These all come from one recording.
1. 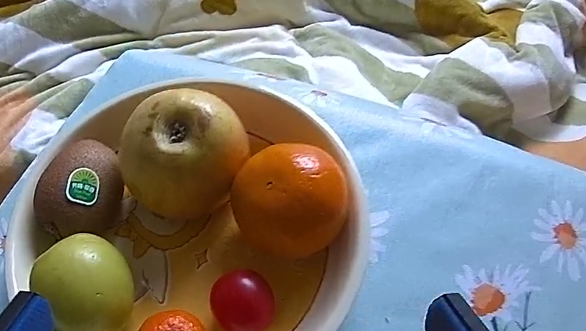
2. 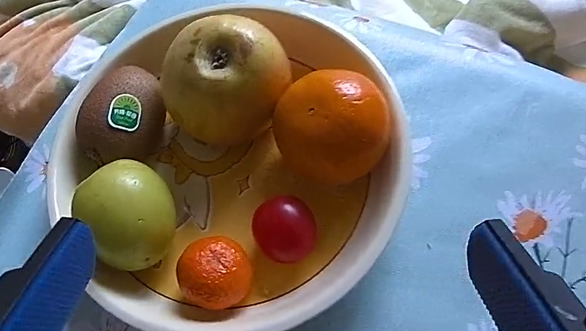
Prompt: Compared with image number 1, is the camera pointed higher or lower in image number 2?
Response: lower

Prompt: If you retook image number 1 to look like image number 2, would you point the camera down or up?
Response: down

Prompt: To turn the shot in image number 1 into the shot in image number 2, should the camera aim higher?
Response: no

